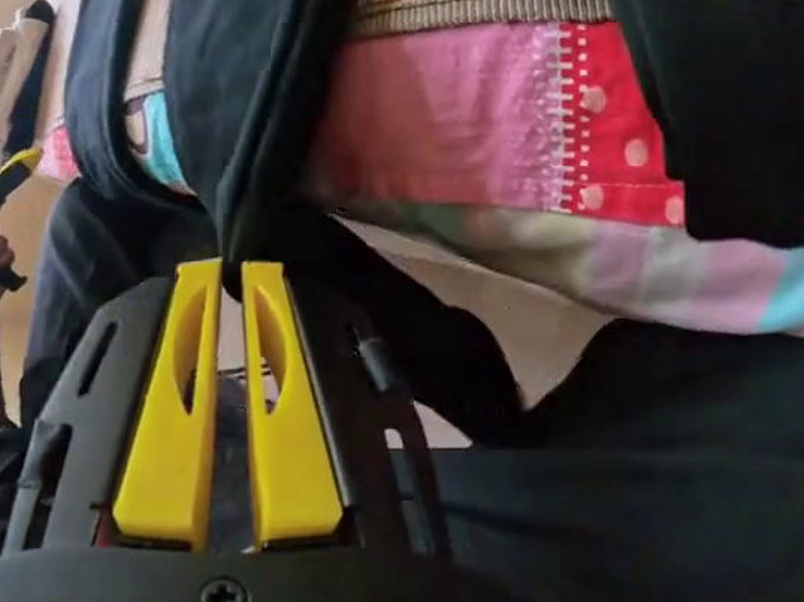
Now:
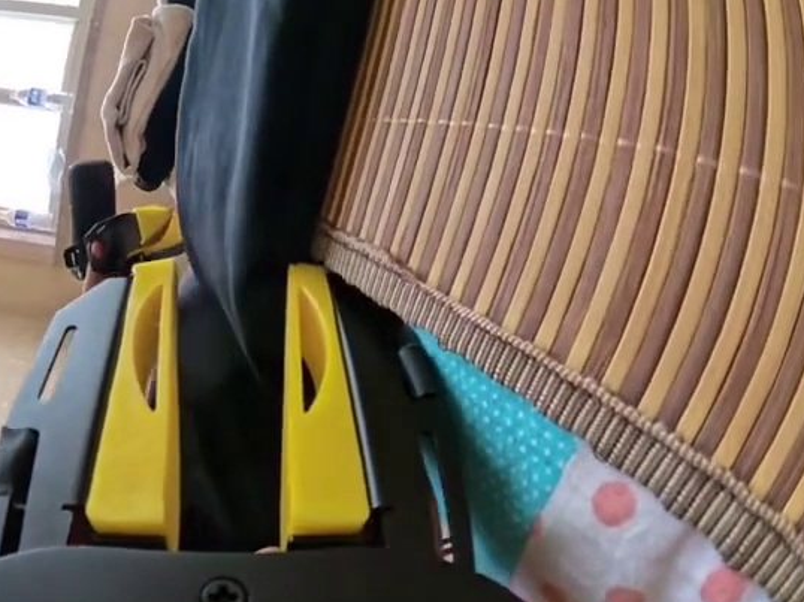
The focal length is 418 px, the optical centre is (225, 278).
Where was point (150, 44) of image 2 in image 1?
[12, 50]
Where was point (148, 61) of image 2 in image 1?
[11, 64]
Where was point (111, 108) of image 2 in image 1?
out of view
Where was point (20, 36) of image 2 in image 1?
out of view
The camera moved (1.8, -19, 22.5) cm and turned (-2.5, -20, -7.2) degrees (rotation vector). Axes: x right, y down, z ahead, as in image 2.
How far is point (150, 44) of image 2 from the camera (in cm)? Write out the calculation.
In image 1: (12, 50)
Lens distortion: too large to triangulate
Depth by eye ≈ 70.0 cm
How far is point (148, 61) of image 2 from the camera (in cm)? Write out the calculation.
In image 1: (11, 64)
Lens distortion: too large to triangulate
Depth by eye ≈ 70.6 cm
